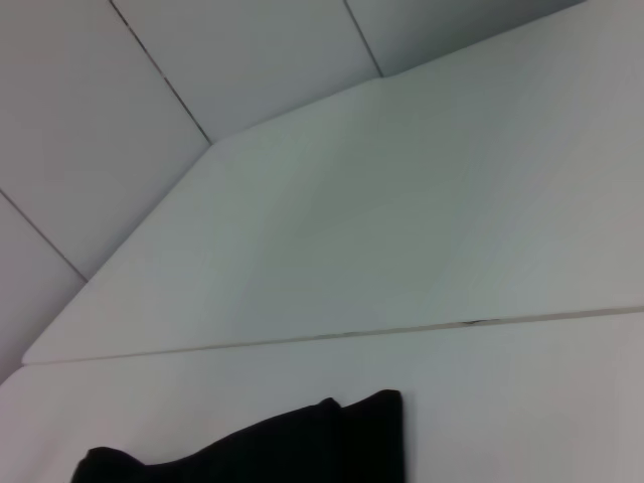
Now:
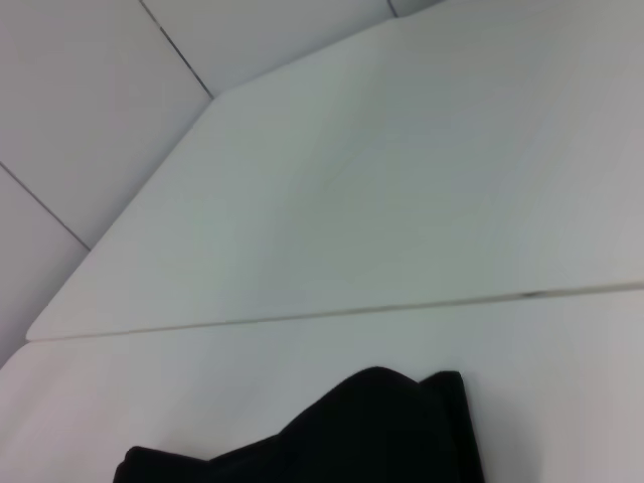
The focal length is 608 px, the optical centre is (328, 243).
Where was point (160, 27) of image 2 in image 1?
[165, 78]
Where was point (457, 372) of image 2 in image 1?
[396, 391]
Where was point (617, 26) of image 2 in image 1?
[566, 93]
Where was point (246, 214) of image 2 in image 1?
[232, 251]
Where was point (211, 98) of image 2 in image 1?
[210, 144]
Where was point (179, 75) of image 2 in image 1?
[180, 122]
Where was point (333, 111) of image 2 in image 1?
[318, 159]
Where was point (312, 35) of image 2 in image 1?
[304, 90]
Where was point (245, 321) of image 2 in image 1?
[223, 346]
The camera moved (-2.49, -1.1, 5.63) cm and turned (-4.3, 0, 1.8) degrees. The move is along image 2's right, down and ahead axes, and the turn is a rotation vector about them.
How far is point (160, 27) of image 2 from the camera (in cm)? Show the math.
Match in image 1: (165, 78)
Lens distortion: small
With the camera's turn undone = (165, 78) rotated by (4.3, 0, -1.8) degrees = (155, 33)
Disparity in y = 33 − 27 = 6 px, too small to triangulate
Depth by eye ≈ 104.1 cm
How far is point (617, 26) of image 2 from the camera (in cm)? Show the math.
Match in image 1: (566, 93)
Lens distortion: small
With the camera's turn undone = (566, 93) rotated by (4.3, 0, -1.8) degrees = (566, 36)
Disparity in x = 566 − 617 = -51 px
Pixels from centre = 566 − 328 = 238 px
Depth = (focal length × move right − pixels from centre × move ahead) ÷ disparity = (608 × (-2.49) − 238 × 5.63) ÷ (-51) = (-1513.92 − 1339.94) ÷ (-51) = -2853.86 ÷ (-51) = 56.0 cm
